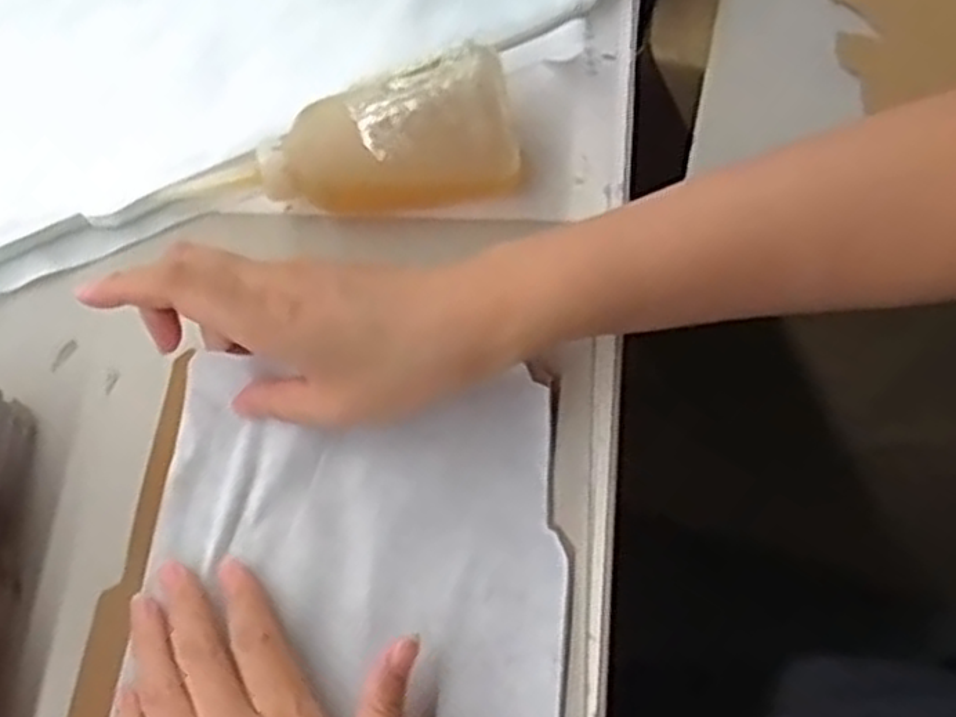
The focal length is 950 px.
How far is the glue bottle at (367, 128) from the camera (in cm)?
44.2
